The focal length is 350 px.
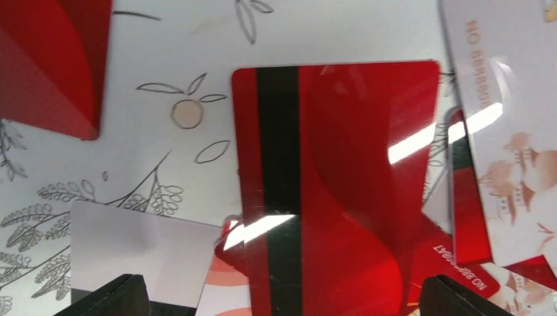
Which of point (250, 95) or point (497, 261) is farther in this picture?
point (497, 261)

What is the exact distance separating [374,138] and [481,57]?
0.033 m

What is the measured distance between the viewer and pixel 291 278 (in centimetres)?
11.5

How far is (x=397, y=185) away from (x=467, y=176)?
2.1cm

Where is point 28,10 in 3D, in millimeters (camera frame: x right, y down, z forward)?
(-59, -35, 81)

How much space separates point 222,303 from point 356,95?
0.084 m

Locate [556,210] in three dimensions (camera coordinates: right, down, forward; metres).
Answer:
(0.088, 0.017, 0.107)

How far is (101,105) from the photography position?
91 millimetres

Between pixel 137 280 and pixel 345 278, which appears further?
pixel 345 278

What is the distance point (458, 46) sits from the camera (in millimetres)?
87

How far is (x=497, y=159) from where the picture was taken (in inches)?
3.90

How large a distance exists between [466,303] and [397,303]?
5.5 cm

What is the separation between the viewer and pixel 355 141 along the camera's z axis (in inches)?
3.80

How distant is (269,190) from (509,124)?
0.070 metres

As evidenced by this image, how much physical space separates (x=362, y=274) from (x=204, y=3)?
0.095m

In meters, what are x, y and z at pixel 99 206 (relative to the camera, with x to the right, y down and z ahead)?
(-0.054, 0.015, 0.104)

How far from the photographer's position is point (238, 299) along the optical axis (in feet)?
0.390

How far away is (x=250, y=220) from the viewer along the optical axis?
0.348 feet

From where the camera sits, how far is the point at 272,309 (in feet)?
0.396

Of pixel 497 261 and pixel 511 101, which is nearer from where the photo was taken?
pixel 511 101

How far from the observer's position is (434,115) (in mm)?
94
